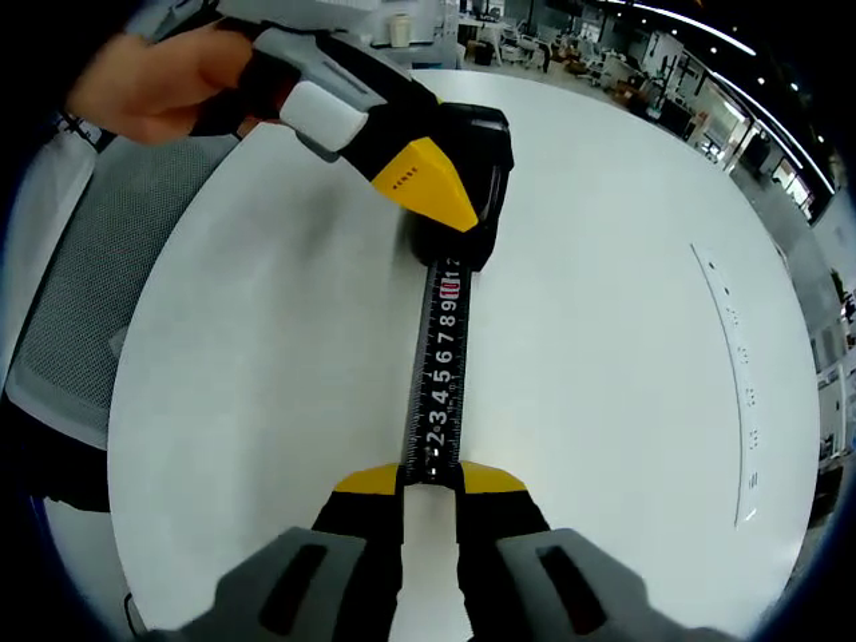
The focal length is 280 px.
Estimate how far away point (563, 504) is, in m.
0.119
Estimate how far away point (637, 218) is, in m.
0.210
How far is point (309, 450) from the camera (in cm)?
12.9
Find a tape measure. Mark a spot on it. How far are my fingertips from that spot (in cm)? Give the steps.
Where the fingertips would meet: at (441, 460), depth ≈ 12.5 cm
Tape measure: at (432, 447), depth ≈ 11.2 cm
Forward = object depth - fingertip depth = 11.2 - 12.5 = -1.3 cm
Right of the fingertips ≈ -0.4 cm
Down from the fingertips ≈ -1.3 cm
Total distance = sqrt(forward^2 + right^2 + down^2) = sqrt((-1.3)^2 + (-0.4)^2 + (-1.3)^2) = 1.9 cm
